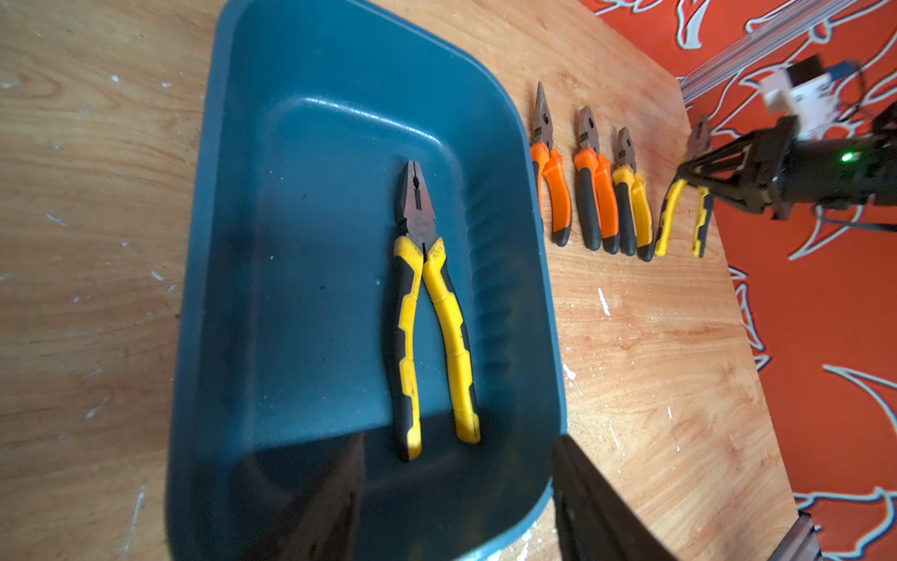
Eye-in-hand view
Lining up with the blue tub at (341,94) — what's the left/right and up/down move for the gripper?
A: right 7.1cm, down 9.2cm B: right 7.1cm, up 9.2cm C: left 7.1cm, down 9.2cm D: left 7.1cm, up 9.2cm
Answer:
D
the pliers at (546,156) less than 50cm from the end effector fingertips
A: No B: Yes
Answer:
B
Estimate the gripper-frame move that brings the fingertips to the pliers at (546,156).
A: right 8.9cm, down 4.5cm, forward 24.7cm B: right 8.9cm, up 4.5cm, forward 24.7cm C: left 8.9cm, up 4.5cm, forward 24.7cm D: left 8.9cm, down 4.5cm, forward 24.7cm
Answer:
B
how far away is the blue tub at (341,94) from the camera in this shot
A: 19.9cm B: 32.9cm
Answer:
A
